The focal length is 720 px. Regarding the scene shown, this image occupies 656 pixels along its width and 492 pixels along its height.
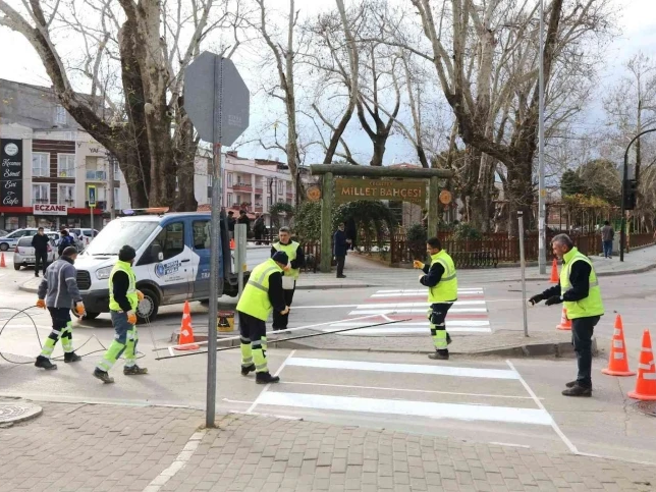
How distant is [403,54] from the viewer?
36.1 metres

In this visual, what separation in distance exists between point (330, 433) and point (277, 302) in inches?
102

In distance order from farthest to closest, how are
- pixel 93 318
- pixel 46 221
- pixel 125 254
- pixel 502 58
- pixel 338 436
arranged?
1. pixel 46 221
2. pixel 502 58
3. pixel 93 318
4. pixel 125 254
5. pixel 338 436

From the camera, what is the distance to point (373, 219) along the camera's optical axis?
30.2 m

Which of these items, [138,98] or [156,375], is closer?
[156,375]

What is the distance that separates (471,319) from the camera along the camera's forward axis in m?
13.8

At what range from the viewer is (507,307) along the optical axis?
1582 cm

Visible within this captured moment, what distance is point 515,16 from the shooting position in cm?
3302

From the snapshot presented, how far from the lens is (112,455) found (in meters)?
5.53

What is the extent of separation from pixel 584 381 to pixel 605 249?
30578 millimetres

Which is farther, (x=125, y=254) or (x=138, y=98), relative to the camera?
(x=138, y=98)

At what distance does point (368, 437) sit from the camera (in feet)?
19.4

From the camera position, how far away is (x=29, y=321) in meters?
14.0

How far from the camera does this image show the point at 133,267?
1348cm

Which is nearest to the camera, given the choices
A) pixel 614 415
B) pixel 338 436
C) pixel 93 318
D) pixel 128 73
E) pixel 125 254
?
pixel 338 436

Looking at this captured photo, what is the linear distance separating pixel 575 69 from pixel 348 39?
9.52 meters

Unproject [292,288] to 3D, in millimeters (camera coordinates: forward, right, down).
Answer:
(12740, -624, 759)

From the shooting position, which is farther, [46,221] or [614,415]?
[46,221]

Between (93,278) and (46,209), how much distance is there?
6123 centimetres

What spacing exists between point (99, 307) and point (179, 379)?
17.2ft

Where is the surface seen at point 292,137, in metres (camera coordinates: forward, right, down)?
(34.63, -1.70, -5.25)

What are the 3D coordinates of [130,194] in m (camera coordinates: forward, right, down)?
(24.68, -6.80, -1.79)

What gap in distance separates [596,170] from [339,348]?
70871 millimetres
